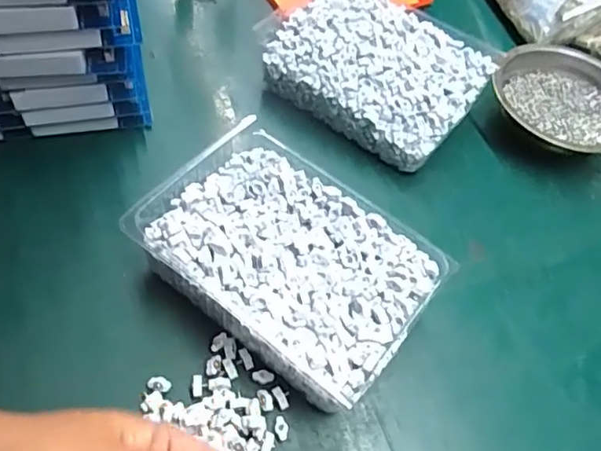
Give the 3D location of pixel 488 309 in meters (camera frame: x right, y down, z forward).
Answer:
(0.135, 0.061, 0.413)

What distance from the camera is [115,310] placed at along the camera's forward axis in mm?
385

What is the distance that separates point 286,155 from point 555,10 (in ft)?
1.096

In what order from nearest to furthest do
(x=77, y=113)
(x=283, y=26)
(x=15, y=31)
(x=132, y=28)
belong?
(x=15, y=31), (x=132, y=28), (x=77, y=113), (x=283, y=26)

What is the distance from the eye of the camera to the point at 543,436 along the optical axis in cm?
36.7

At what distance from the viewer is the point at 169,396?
1.129 ft

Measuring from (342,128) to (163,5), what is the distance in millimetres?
248

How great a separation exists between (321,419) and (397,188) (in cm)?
20.3

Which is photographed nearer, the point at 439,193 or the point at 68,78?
the point at 68,78

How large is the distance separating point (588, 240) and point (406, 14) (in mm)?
242

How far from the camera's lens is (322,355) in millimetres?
336

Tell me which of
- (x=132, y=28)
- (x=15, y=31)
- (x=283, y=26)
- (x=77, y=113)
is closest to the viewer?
(x=15, y=31)

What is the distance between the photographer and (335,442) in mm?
347

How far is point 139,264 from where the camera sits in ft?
1.306

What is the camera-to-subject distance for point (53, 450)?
0.234 m

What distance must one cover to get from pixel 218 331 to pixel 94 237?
119mm

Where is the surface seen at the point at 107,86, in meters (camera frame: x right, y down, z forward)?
(-0.146, -0.105, 0.415)

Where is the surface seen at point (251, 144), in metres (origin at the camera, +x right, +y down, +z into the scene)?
(-0.037, -0.060, 0.414)

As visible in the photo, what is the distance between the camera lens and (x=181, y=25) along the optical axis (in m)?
0.565

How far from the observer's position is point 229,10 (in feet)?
1.942

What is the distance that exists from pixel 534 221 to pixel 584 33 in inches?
9.57

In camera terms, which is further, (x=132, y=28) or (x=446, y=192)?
(x=446, y=192)

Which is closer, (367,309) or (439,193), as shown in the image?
(367,309)
